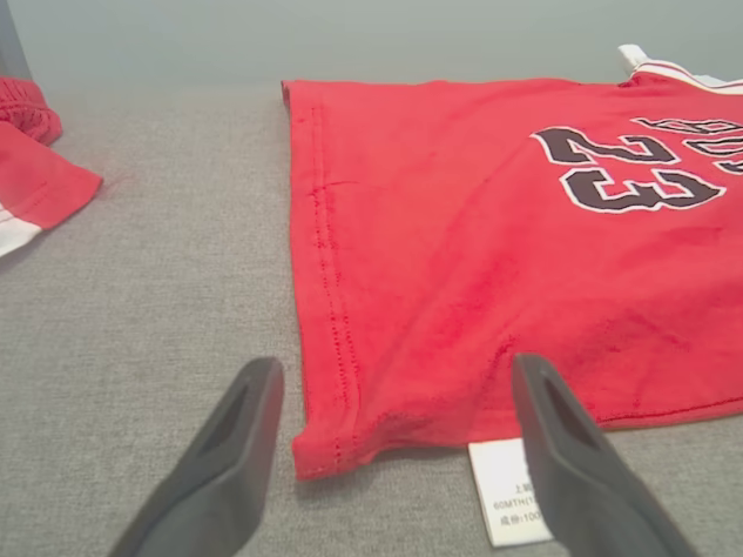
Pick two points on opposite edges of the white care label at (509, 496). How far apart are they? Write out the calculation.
Real span ≈ 3.0 cm
Opposite edges: (494, 440), (522, 544)
Span in pixels = √((522 − 494)² + (544 − 440)²) = 108 px
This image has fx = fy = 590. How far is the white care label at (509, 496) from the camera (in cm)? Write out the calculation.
Distance = focal length × real span ÷ span in pixels = 590 × 3.0 ÷ 108 = 16.4 cm
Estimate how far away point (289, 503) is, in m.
0.171
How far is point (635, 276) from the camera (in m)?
0.229
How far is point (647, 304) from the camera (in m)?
0.211
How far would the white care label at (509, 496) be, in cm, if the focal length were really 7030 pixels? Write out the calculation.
Distance = focal length × real span ÷ span in pixels = 7030 × 3.0 ÷ 108 = 195.3 cm
